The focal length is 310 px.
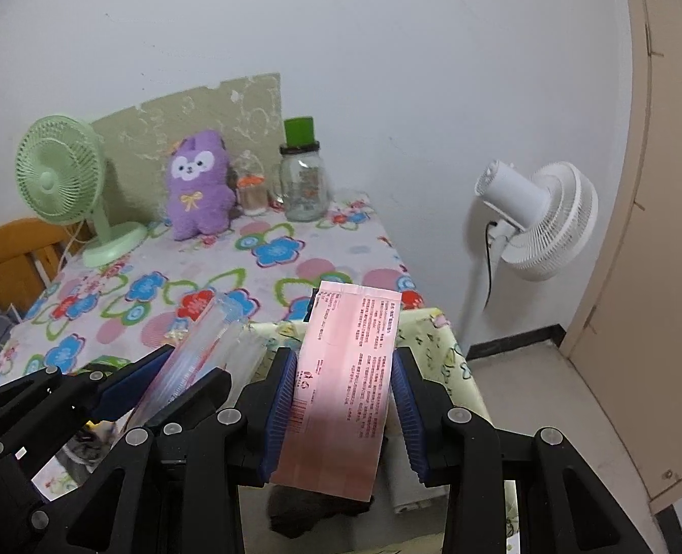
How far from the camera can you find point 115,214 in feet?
2.051

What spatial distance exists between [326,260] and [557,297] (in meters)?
1.026

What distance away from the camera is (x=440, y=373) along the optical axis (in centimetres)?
18.4

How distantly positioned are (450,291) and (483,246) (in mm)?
167

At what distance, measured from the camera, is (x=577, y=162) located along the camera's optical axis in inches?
27.15

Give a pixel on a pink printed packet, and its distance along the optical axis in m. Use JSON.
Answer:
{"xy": [346, 387], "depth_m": 0.115}

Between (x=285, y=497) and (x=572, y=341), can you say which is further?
(x=572, y=341)

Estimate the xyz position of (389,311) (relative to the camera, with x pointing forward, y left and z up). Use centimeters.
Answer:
(13.7, -2.1, -1.5)

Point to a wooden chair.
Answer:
[5, 255]

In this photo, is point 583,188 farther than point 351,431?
Yes

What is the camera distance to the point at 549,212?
0.531 m

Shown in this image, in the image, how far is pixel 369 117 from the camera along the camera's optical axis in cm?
60.5

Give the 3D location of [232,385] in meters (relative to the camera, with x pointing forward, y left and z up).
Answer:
(0.136, 0.051, -0.051)

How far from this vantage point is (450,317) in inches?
37.69

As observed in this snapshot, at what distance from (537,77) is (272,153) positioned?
2.267 ft

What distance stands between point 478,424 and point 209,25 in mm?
729

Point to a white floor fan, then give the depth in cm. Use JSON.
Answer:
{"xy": [539, 219], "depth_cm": 55.6}

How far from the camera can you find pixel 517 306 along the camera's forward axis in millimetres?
1001

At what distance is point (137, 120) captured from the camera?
0.520m

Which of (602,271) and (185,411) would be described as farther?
(602,271)
